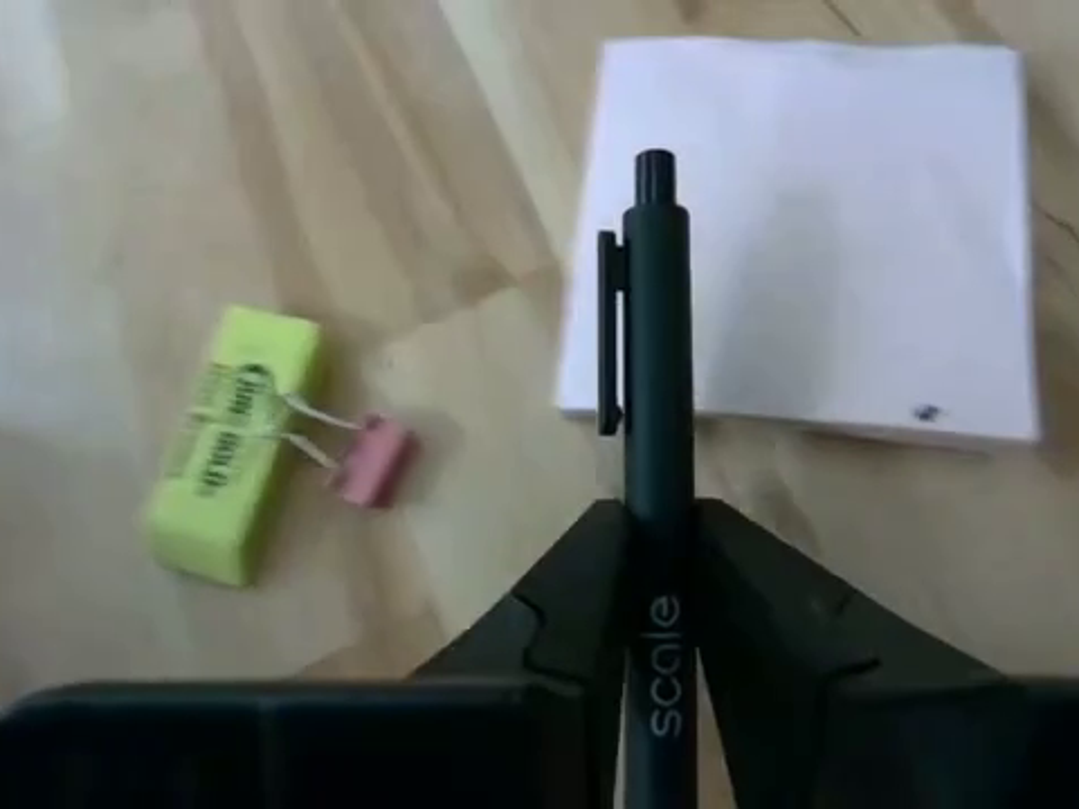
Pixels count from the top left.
the small pink clip physical width:
1.0 centimeters
the small pink clip length estimate:
1.6 centimeters
the yellow eraser at pixel x=219, y=475 distance from the small pink clip at pixel x=383, y=441:
3.0 centimeters
